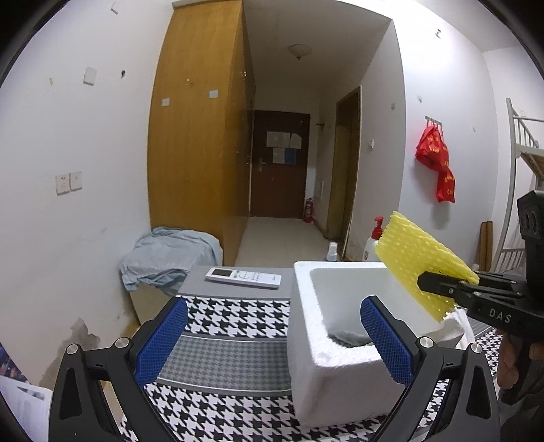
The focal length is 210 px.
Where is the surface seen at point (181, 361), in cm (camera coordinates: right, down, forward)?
(-15.2, 20.6, 27.6)

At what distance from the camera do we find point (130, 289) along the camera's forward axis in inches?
38.48

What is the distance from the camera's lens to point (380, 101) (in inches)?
55.62

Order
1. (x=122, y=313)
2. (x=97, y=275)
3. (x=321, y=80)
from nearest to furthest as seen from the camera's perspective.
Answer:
(x=97, y=275), (x=122, y=313), (x=321, y=80)

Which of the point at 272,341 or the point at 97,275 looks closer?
the point at 272,341

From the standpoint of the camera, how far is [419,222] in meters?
1.39

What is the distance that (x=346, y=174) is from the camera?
269.1 centimetres

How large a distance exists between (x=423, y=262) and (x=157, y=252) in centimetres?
132.1

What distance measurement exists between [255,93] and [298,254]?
3061 millimetres

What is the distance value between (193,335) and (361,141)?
224.5cm

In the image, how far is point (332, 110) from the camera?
8.818ft

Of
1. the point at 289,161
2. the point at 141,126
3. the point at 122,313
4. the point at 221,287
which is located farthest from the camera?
the point at 289,161

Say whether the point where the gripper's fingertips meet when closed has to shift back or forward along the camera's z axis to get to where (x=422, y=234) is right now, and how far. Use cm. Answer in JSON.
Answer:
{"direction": "forward", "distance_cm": 2.5}

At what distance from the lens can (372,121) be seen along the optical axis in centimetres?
162.9

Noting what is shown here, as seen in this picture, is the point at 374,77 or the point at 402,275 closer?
the point at 402,275

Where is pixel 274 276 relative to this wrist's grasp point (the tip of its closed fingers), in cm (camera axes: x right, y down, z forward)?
(0.3, 7.0, 41.2)

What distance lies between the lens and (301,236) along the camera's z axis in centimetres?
317.4

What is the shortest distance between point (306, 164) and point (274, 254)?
2.11 m

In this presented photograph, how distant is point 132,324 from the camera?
1.11 metres

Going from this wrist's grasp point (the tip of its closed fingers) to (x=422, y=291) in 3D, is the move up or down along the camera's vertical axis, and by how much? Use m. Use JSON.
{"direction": "down", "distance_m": 0.019}

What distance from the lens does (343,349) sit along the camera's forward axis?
0.474 feet

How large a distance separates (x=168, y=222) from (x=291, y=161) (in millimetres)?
2881

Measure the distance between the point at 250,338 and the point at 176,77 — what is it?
1650mm

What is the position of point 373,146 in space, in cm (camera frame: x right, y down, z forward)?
(93.3, -84.4, 166.9)

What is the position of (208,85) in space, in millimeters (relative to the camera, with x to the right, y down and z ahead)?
(-443, -1035, 1114)

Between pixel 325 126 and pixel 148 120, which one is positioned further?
pixel 325 126

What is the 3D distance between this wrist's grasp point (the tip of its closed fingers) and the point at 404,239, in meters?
0.13
